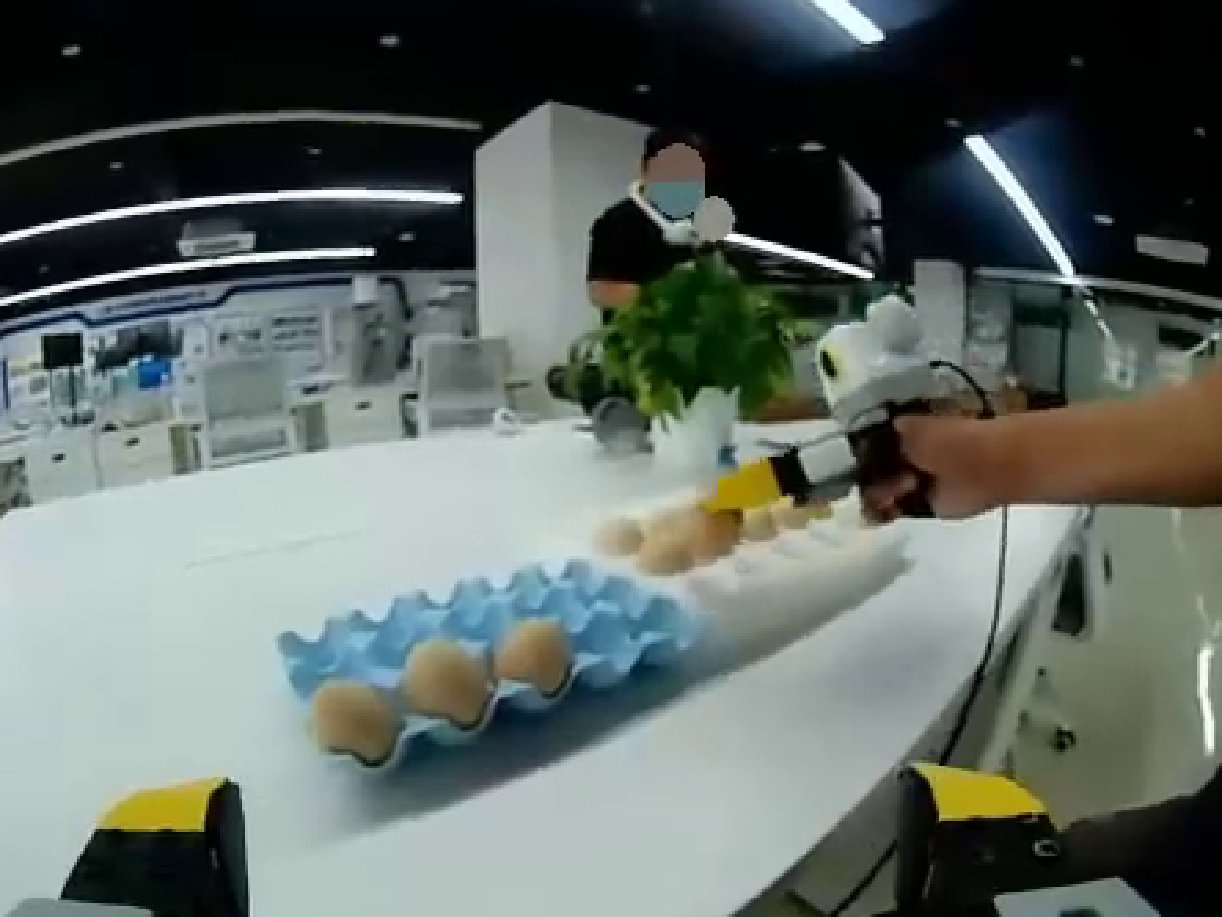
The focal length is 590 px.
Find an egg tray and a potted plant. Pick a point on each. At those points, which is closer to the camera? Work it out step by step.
Egg tray: pixel (626, 626), depth ≈ 35.7 cm
Potted plant: pixel (697, 348), depth ≈ 82.1 cm
Depths: 35.7 < 82.1
Answer: egg tray
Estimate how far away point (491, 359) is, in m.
3.131
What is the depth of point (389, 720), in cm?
25.3
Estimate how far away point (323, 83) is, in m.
2.650
